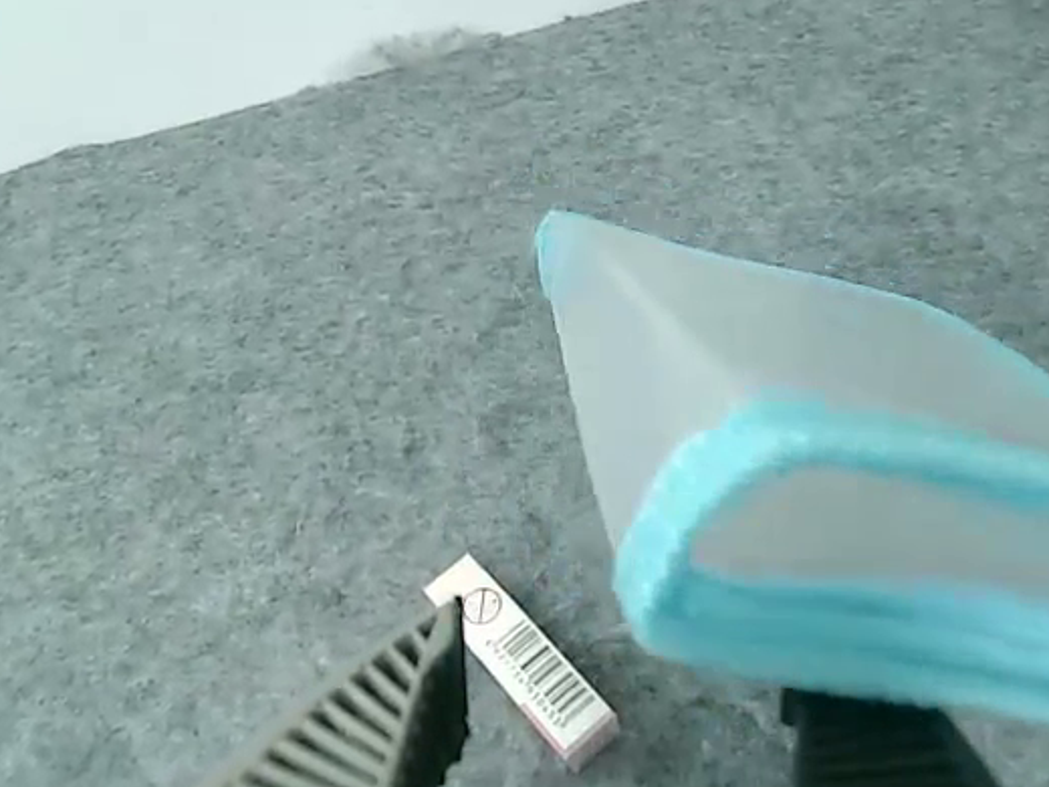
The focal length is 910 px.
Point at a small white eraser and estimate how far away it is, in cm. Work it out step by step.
Location: (523, 662)
Endpoints: (445, 573), (599, 749)
Apparent size = sqrt((599 - 445)^2 + (749 - 573)^2) = 234 px
True size ≈ 6.4 cm
Depth = focal length * true size / apparent size = 910 * 6.4 / 234 = 24.9 cm
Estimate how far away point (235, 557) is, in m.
0.28
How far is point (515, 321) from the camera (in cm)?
32.3
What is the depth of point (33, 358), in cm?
34.1
